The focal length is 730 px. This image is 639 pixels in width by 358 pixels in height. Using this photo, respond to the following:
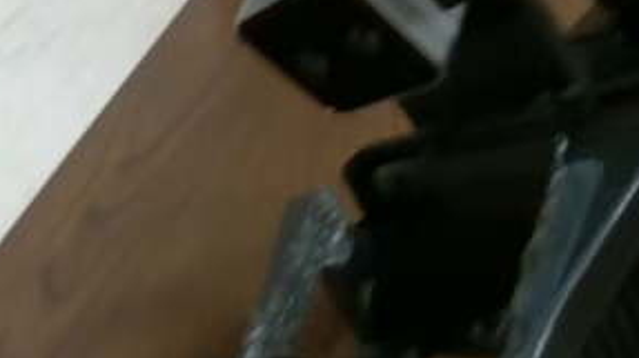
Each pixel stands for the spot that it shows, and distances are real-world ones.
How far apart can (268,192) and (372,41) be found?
0.482 meters

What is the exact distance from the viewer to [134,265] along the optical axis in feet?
1.975

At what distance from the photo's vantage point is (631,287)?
150 mm

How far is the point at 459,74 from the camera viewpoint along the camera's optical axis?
0.203 metres

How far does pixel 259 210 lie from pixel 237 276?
78mm

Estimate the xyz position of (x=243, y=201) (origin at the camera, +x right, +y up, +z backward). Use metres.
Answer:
(-0.069, -0.020, -0.646)

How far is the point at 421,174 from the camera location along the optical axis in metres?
0.208

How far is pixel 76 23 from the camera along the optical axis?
73.1 cm

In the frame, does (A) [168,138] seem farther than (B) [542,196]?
Yes

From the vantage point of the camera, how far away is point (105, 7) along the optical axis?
0.781 m

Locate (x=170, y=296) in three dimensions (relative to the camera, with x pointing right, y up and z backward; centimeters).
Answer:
(-12.2, -9.5, -57.1)

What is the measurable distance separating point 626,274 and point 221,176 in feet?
1.821

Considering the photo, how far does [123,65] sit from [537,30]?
69.9 cm

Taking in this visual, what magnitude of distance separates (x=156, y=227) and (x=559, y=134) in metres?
0.500

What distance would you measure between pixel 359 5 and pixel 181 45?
2.396 ft

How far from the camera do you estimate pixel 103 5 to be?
0.776 meters

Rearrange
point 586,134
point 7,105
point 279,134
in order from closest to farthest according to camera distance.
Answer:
point 586,134
point 7,105
point 279,134

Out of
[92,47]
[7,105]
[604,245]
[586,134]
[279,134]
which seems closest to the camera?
[604,245]

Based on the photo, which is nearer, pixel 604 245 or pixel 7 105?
pixel 604 245

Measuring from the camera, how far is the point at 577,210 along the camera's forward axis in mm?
150

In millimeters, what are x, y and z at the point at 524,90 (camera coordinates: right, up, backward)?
(52, 23, -201)

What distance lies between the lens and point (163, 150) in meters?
0.718

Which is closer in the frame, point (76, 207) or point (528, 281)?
point (528, 281)
